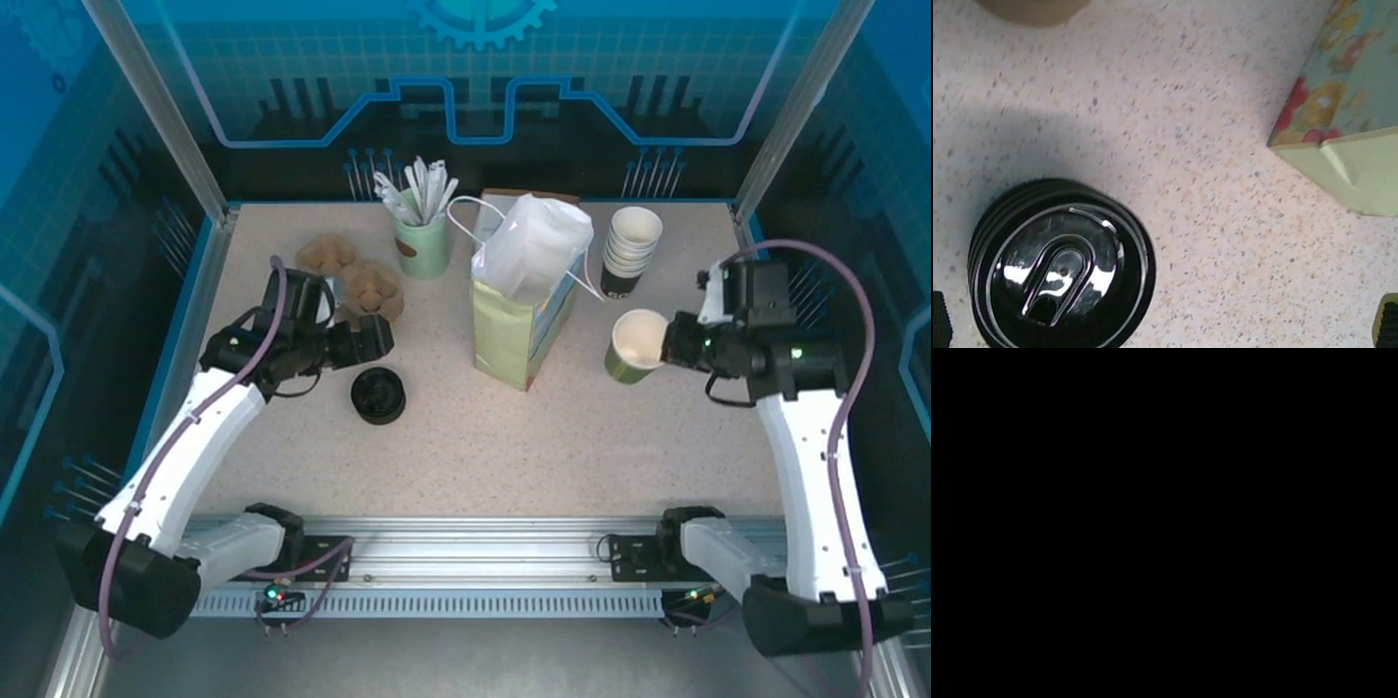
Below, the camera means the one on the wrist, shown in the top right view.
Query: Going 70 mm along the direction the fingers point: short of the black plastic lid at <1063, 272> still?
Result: Yes
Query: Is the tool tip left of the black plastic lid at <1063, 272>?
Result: No
